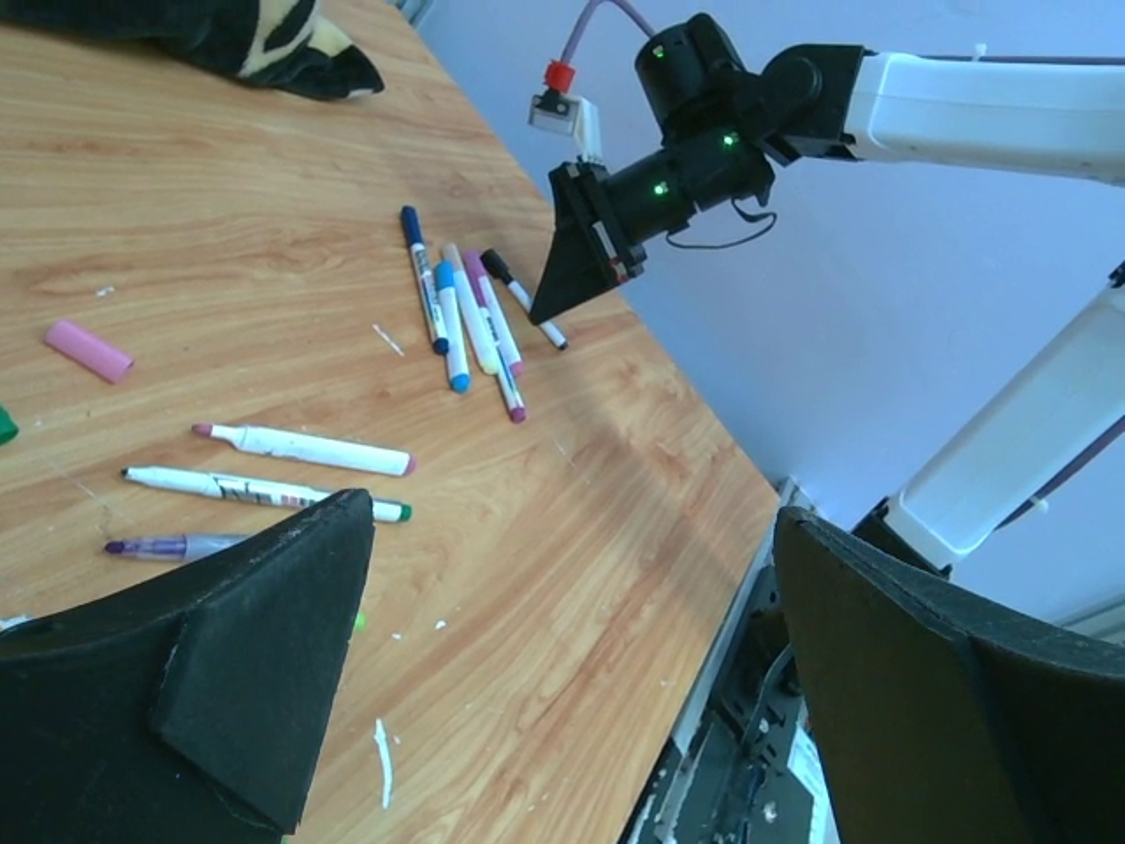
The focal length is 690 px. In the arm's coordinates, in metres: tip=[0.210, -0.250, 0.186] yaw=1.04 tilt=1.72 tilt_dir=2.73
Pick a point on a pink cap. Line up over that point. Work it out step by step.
Pink cap: pixel (67, 338)
Where the gripper would land: (235, 780)
Offset right in the image ≈ -0.133 m
Offset up in the image ≈ 0.130 m
Image right, in the arm's axes = (cos(yaw), sin(yaw)) = (cos(1.04), sin(1.04)) = (0.506, 0.862)
Image up, in the arm's axes = (-sin(yaw), cos(yaw)) = (-0.862, 0.506)
Move = offset right × image right + offset up × image up = -0.133 × (0.506, 0.862) + 0.130 × (-0.862, 0.506) = (-0.179, -0.049) m
New position = tip + move = (0.210, -0.250) + (-0.179, -0.049) = (0.031, -0.299) m
Distance to move = √((-0.179)² + (-0.049)²) = 0.186 m
Lined up before the move (within 0.02 m)? 0.186 ≥ 0.02, so no
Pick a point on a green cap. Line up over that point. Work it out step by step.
Green cap: pixel (9, 429)
Where the gripper would land: (235, 780)
Offset right in the image ≈ -0.123 m
Offset up in the image ≈ 0.080 m
Image right, in the arm's axes = (cos(yaw), sin(yaw)) = (cos(1.04), sin(1.04)) = (0.506, 0.862)
Image up, in the arm's axes = (-sin(yaw), cos(yaw)) = (-0.862, 0.506)
Move = offset right × image right + offset up × image up = -0.123 × (0.506, 0.862) + 0.080 × (-0.862, 0.506) = (-0.131, -0.066) m
New position = tip + move = (0.210, -0.250) + (-0.131, -0.066) = (0.079, -0.316) m
Distance to move = √((-0.131)² + (-0.066)²) = 0.147 m
Lined up before the move (within 0.02 m)? 0.147 ≥ 0.02, so no
